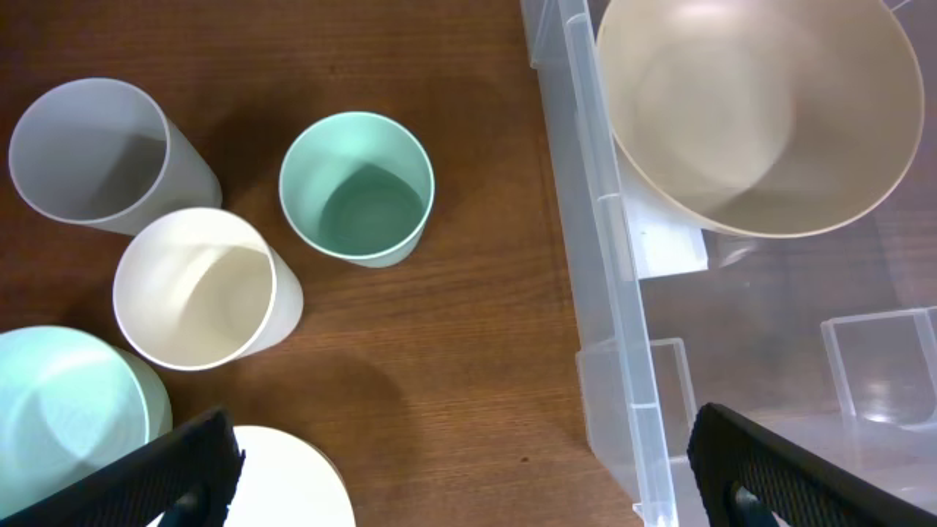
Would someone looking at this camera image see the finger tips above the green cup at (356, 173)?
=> no
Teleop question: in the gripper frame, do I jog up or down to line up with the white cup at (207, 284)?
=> down
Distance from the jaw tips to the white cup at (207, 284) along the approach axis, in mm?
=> 183 millimeters
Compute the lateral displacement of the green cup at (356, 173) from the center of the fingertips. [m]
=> 0.071 meters to the left
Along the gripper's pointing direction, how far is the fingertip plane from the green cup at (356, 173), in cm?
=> 22.2 centimeters
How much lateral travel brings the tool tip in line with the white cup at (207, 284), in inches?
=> 6.3 inches to the left
